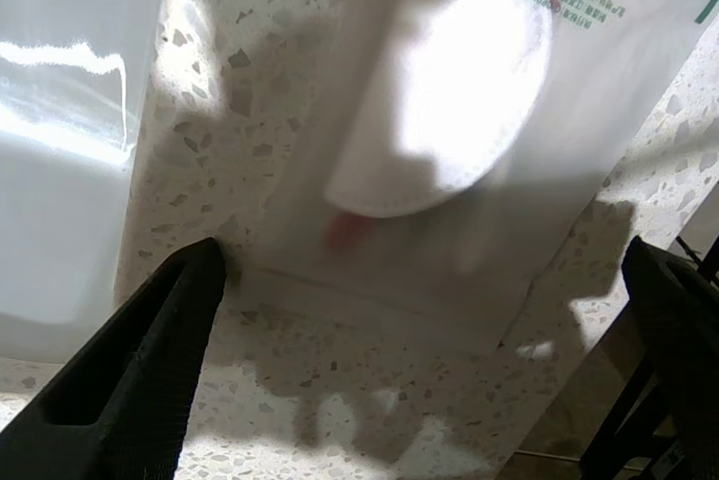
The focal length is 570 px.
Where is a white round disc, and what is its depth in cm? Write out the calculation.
Position in the image: (447, 99)
Edge pixels: (374, 64), (523, 125)
Apparent size = sqrt((523 - 374)^2 + (125 - 64)^2) = 161 px
Actual size: about 3.3 cm
Depth = focal length * actual size / apparent size = 570 * 3.3 / 161 = 11.7 cm
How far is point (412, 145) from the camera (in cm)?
11.8
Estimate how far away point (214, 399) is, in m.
0.154
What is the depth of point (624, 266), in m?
0.133
